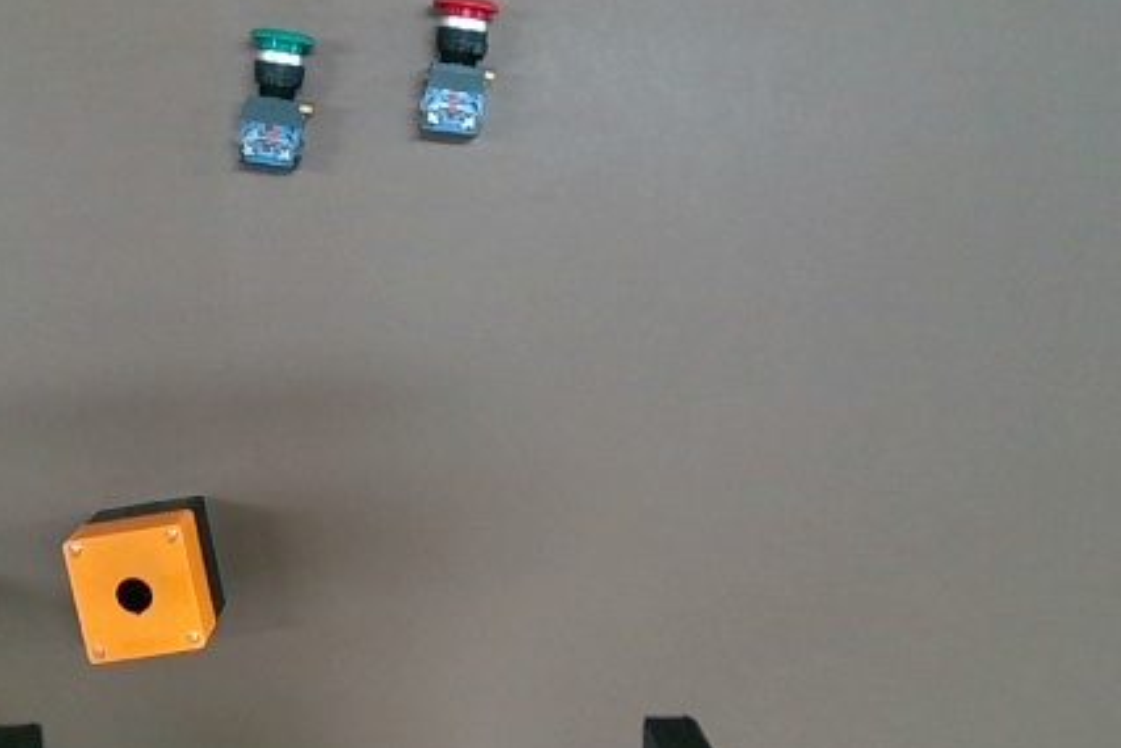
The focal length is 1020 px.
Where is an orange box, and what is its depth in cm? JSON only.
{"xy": [148, 589], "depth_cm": 61.1}
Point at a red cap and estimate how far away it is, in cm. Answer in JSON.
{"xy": [455, 3], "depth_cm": 58.2}
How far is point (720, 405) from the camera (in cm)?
64.1
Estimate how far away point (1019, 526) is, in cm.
64.9
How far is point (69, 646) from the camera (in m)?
0.675
